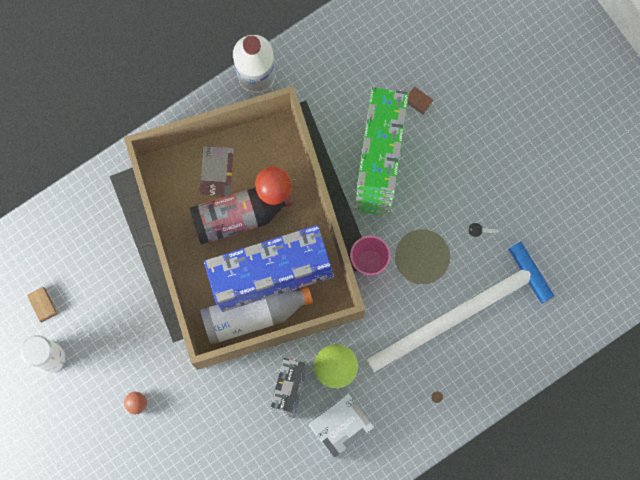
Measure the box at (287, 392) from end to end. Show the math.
Real size ≈ 8.8 cm
Opposite edges: (282, 414), (295, 360)
Size in pixels = √((295 − 282)² + (414 − 360)²) = 56 px
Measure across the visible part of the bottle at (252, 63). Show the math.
Real size ≈ 6.4 cm
Opposite edges: (236, 67), (273, 60)
Size in pixels = √((273 − 236)² + (67 − 60)²) = 38 px
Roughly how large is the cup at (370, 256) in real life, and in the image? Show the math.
Real size ≈ 6.5 cm
Opposite edges: (351, 256), (389, 256)
Size in pixels = 389 − 351 = 38 px
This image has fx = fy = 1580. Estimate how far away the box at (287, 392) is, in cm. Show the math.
Distance = focal length × real size / size in pixels = 1580 × 8.8 / 56 = 248.3 cm
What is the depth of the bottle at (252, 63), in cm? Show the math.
Distance = focal length × real size / size in pixels = 1580 × 6.4 / 38 = 266.1 cm
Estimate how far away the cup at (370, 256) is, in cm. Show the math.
Distance = focal length × real size / size in pixels = 1580 × 6.5 / 38 = 270.3 cm
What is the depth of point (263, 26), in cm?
379.0
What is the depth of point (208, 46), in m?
3.783
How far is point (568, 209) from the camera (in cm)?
275.7
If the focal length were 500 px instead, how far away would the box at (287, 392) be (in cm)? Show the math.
Distance = focal length × real size / size in pixels = 500 × 8.8 / 56 = 78.6 cm
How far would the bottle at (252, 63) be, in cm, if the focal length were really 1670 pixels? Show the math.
Distance = focal length × real size / size in pixels = 1670 × 6.4 / 38 = 281.3 cm
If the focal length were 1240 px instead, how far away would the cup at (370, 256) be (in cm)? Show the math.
Distance = focal length × real size / size in pixels = 1240 × 6.5 / 38 = 212.1 cm
